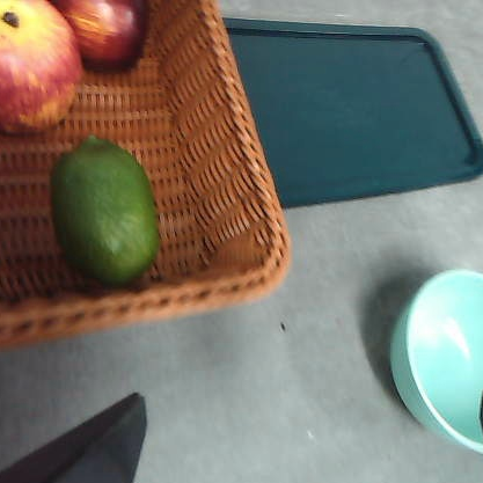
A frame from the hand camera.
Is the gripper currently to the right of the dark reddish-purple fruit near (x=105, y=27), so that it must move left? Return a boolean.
True
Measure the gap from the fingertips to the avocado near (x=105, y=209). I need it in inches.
It's 7.5 in.
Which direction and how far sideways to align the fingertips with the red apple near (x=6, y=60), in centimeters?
It comes to 15.4 cm to the left.
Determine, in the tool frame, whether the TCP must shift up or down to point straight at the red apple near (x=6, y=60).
Move up.
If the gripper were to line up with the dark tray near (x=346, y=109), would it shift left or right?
Looks like right.
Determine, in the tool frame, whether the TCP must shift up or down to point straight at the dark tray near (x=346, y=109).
It's up.
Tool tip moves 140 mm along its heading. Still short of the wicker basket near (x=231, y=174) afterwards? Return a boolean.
True
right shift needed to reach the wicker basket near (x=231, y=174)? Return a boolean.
False
